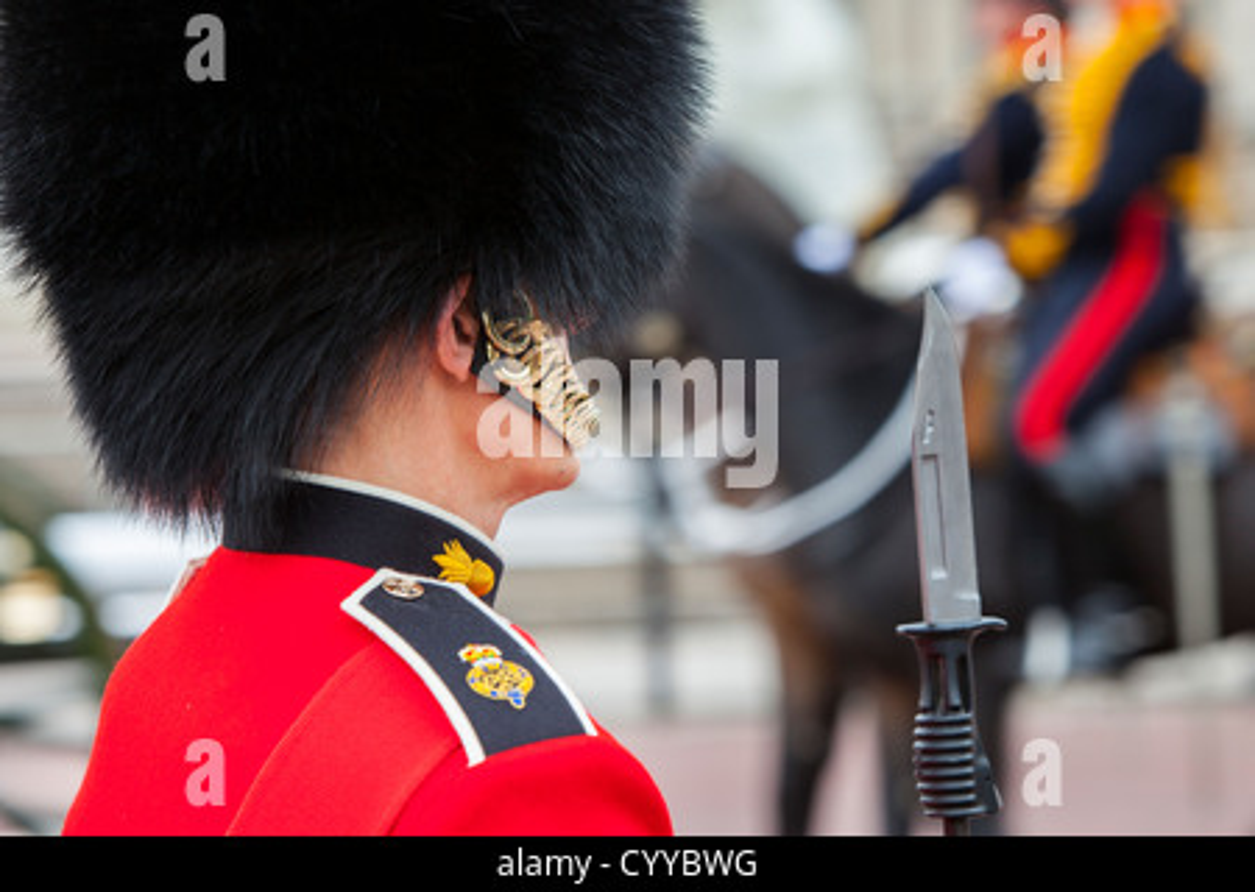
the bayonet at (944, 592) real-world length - 0.3 metres
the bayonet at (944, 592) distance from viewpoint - 1.6 metres
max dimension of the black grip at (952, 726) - 0.1 metres
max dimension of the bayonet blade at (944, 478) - 0.2 metres
